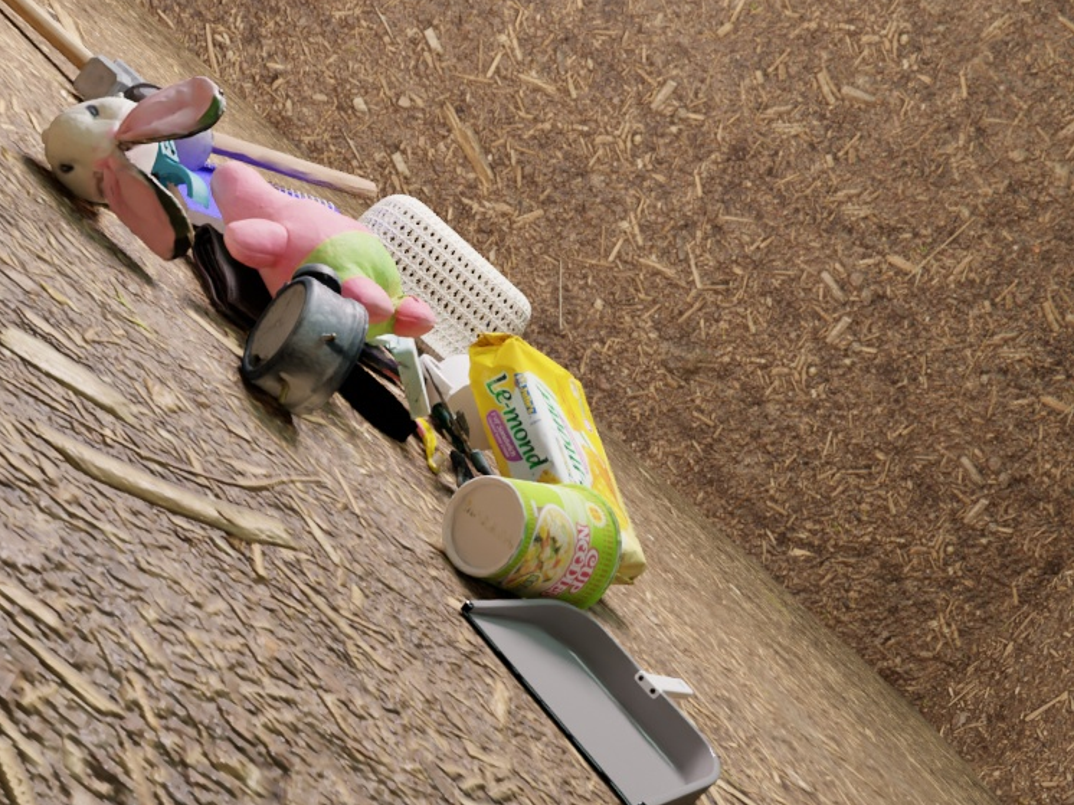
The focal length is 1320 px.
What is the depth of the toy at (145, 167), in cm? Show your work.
Opposite edges: (171, 84), (171, 260)
Actual size ≈ 13.1 cm
Size in pixels = 260 - 84 = 176 px
Depth = focal length * actual size / size in pixels = 1320 * 13.1 / 176 = 98.2 cm
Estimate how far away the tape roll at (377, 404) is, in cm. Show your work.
Opposite edges: (349, 371), (413, 435)
Actual size ≈ 7.8 cm
Size in pixels = sqrt((413 - 349)^2 + (435 - 371)^2) = 91 px
Depth = focal length * actual size / size in pixels = 1320 * 7.8 / 91 = 113.1 cm
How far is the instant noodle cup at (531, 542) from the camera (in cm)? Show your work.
Opposite edges: (443, 520), (621, 555)
Actual size ≈ 12.9 cm
Size in pixels = sqrt((621 - 443)^2 + (555 - 520)^2) = 181 px
Depth = focal length * actual size / size in pixels = 1320 * 12.9 / 181 = 94.1 cm
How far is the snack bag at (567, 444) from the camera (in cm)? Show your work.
Opposite edges: (525, 342), (614, 582)
Actual size ≈ 23.7 cm
Size in pixels = sqrt((614 - 525)^2 + (582 - 342)^2) = 256 px
Depth = focal length * actual size / size in pixels = 1320 * 23.7 / 256 = 122.2 cm
